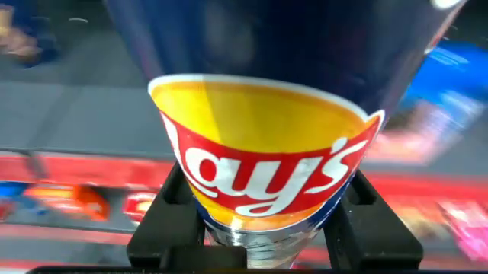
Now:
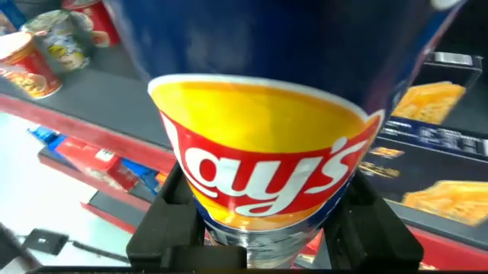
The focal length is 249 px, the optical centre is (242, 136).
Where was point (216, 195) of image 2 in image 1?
on the gripper
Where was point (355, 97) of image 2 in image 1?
on the gripper
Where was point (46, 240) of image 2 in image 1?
out of view
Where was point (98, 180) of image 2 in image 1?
out of view
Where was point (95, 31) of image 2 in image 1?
out of view
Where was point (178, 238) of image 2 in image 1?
on the gripper
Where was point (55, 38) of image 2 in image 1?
out of view
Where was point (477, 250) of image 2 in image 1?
hidden
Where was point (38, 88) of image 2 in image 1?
out of view
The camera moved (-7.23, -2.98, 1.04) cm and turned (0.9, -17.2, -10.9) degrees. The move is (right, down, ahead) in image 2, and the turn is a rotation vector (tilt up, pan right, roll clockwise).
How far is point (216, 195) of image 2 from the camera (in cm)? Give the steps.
Match in image 1: it moves with the camera, so can't triangulate
Depth by eye ≈ 6.3 cm
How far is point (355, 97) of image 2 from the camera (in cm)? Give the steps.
Match in image 1: it moves with the camera, so can't triangulate
Depth by eye ≈ 4.3 cm
